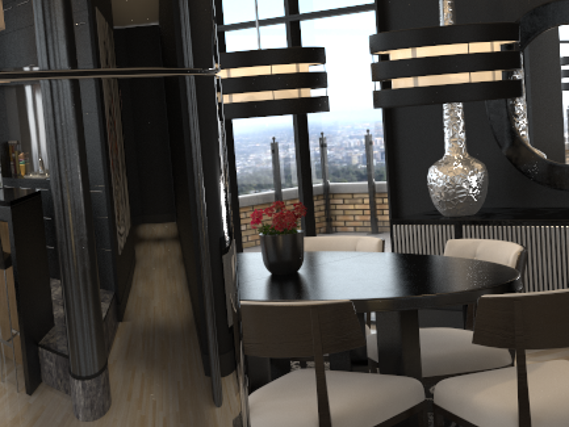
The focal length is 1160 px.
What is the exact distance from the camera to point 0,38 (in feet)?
3.28

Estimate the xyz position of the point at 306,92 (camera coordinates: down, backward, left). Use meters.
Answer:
(-0.49, -4.69, -0.09)

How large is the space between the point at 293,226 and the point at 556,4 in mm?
2604

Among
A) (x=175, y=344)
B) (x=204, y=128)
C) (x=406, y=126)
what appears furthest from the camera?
(x=406, y=126)

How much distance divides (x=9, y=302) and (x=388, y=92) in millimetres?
3127

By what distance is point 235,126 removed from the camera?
26.9 feet

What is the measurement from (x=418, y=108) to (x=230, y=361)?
19.7ft

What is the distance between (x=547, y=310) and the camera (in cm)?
366

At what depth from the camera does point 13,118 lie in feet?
3.31

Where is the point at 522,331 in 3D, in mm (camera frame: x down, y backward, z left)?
(376, -3664, -755)

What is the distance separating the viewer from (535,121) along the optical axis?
6638mm

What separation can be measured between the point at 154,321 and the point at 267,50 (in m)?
3.43

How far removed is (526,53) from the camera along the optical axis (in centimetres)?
663

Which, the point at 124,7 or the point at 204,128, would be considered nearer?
the point at 124,7

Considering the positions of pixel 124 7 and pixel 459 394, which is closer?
pixel 124 7

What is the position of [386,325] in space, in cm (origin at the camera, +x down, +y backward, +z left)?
(43, -442, -39)

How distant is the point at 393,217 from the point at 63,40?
6382 mm

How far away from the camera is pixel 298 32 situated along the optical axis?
305 inches

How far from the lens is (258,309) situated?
12.7 feet

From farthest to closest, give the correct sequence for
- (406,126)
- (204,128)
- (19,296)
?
(406,126) > (204,128) > (19,296)

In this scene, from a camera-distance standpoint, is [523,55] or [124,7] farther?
[523,55]

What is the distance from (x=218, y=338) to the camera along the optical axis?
1.25 metres

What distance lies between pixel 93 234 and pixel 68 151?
3.2 inches
